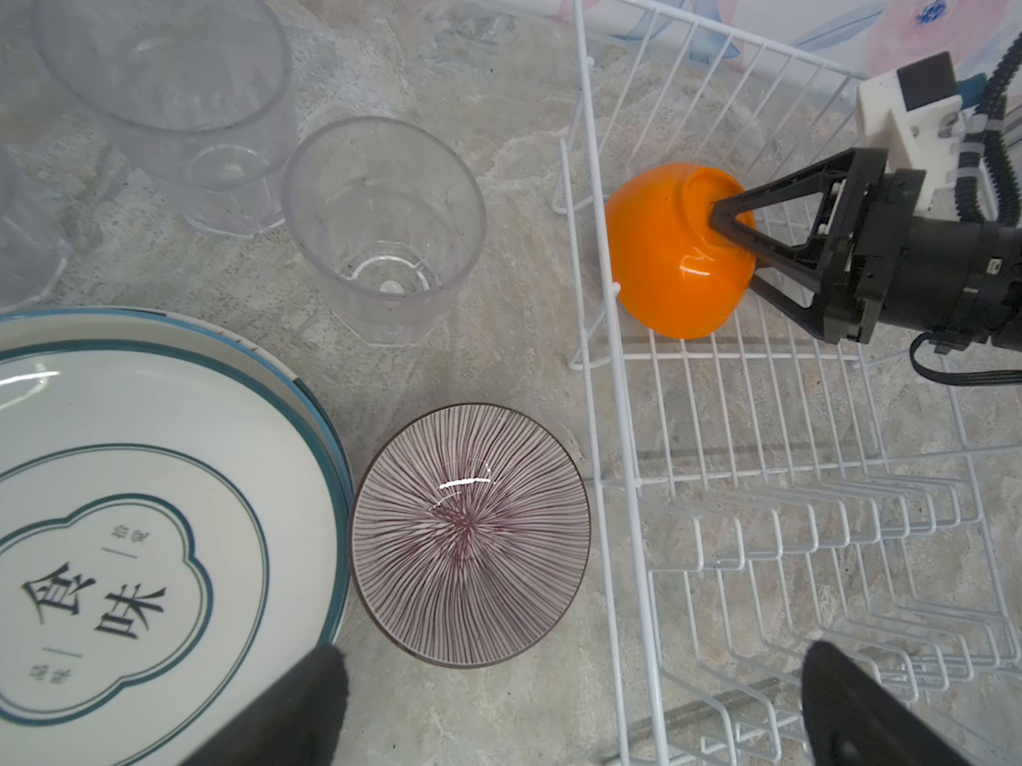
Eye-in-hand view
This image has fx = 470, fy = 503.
Q: In relation to the orange bowl at column 670, row 260, is the small ribbed bowl at column 470, row 536 right or left in the image?
A: left
Q: Which direction in the image, down or up, should the orange bowl at column 670, row 260 be moved toward the small ribbed bowl at column 470, row 536?
A: down
Q: If the fingers spread to 0.1 m, is the orange bowl at column 670, row 260 too wide for them? Return a boolean.
A: false
